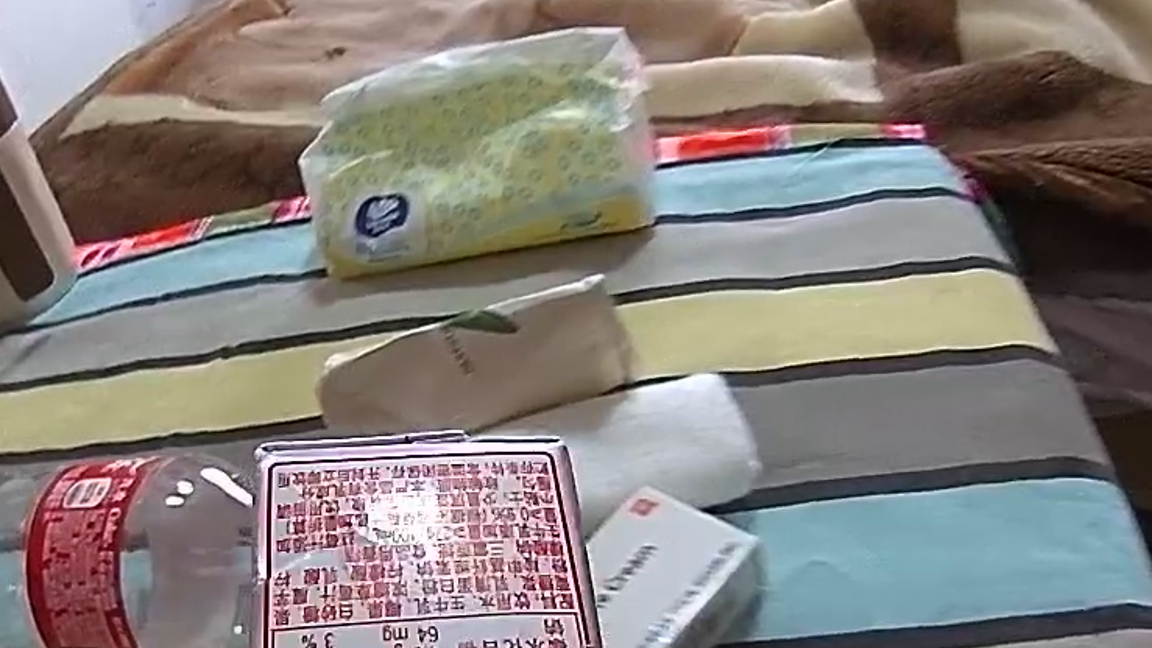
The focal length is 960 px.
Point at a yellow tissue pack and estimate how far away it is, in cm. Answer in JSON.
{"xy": [477, 151], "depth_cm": 36.5}
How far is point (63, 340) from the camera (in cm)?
43.4
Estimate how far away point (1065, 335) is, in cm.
40.5
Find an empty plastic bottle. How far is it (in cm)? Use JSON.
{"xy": [72, 580], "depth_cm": 22.0}
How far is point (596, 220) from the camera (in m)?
0.35
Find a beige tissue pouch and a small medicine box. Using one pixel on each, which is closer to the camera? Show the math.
Beige tissue pouch: pixel (477, 362), depth ≈ 25.5 cm
Small medicine box: pixel (672, 588), depth ≈ 20.5 cm
Depths: 20.5 < 25.5
Closer to the camera: small medicine box
